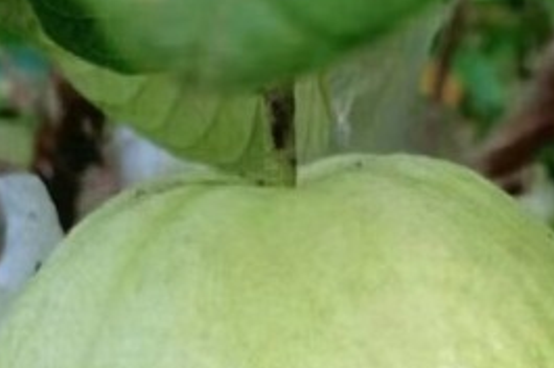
Query: How far from the camera would you say the fruit stem located at <281, 134> is?
Result: It's roughly 32.5 cm from the lens.
Query: Estimate the distance between the camera and the point at <446, 343>.
Result: 32.4 cm or so.
Query: Let me know the depth of the point at <214, 124>.
Result: Its depth is about 32.5 cm.
Query: The point at <191, 285> and the point at <208, 15>: distance?
Result: roughly 8.6 cm
